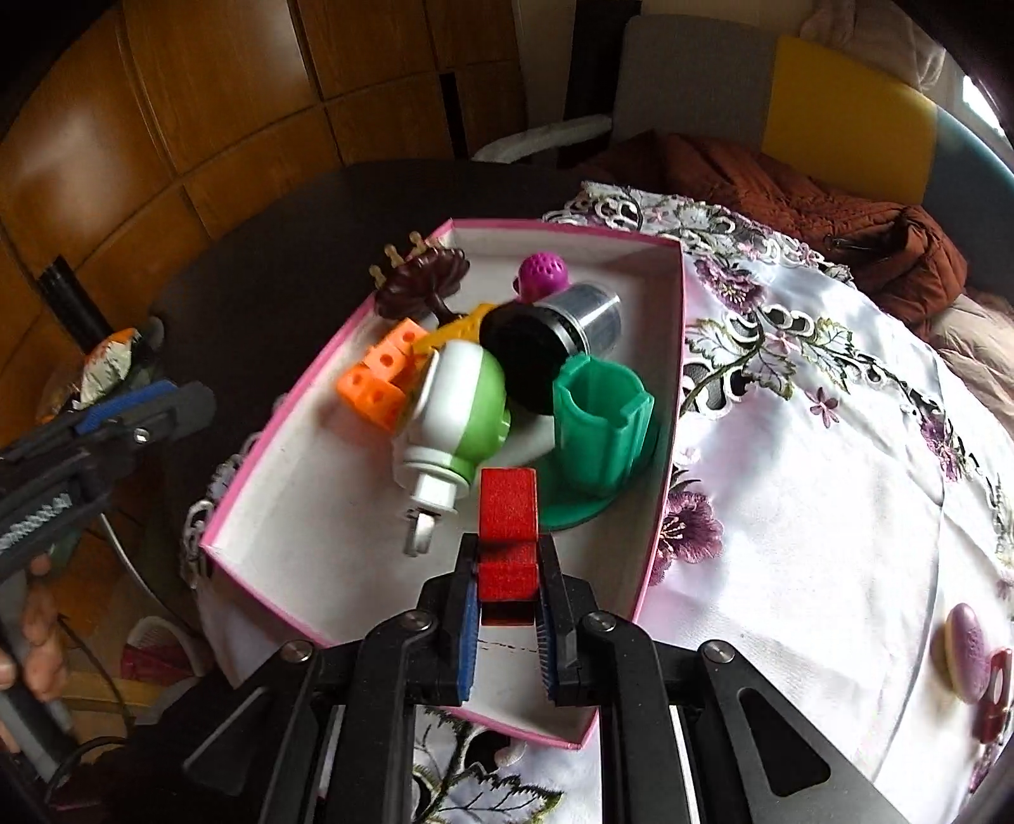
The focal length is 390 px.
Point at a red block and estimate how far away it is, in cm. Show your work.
Position in the image: (508, 510)
Edges: (506, 468), (508, 543)
Size in the image = √((508 - 506)² + (543 - 468)²) = 75 px
True size ≈ 2.1 cm
Depth = focal length · true size / size in the image = 390 · 2.1 / 75 = 10.9 cm
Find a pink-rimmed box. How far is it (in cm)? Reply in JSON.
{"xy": [308, 527], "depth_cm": 17.8}
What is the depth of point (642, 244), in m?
0.245
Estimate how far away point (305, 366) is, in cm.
25.2
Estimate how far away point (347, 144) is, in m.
0.718
